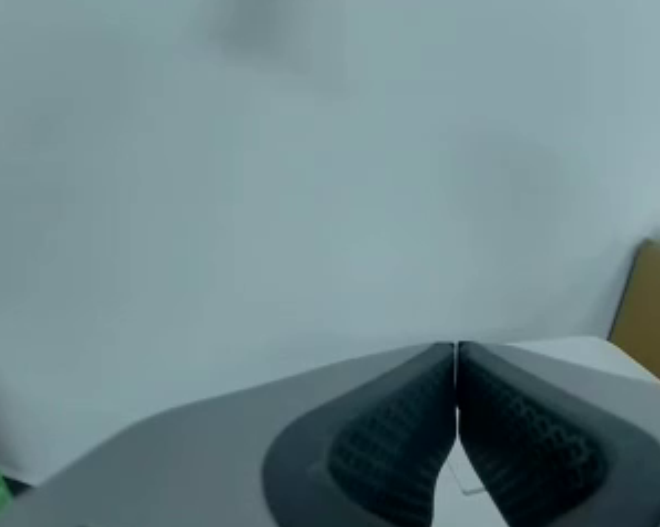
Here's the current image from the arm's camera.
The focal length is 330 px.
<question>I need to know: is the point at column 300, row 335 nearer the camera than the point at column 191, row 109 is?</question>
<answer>No.</answer>
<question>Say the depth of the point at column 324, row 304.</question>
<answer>48.6 cm.</answer>
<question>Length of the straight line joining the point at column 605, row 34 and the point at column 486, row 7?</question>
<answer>26.3 cm.</answer>
